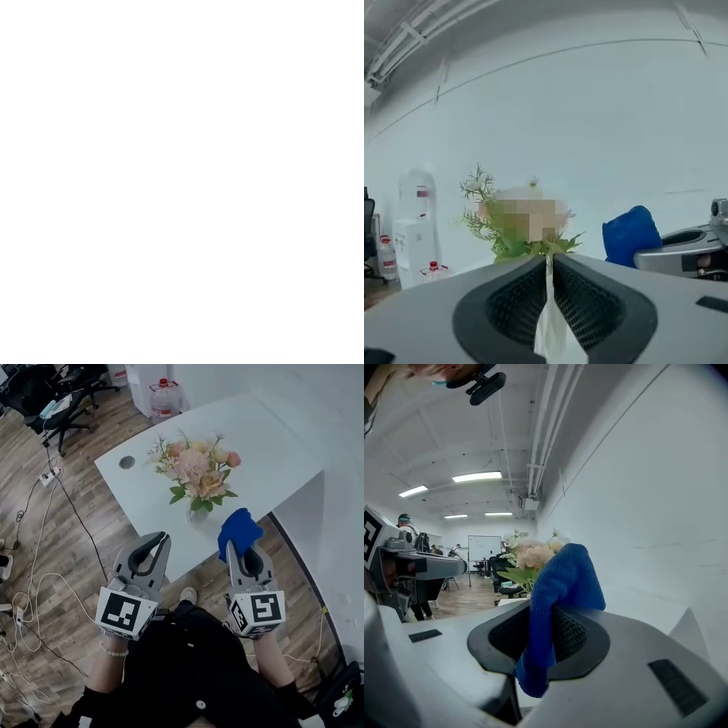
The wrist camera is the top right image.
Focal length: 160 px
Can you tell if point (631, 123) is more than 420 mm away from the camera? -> yes
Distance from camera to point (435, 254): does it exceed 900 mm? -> yes
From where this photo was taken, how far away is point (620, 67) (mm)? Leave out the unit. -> 899
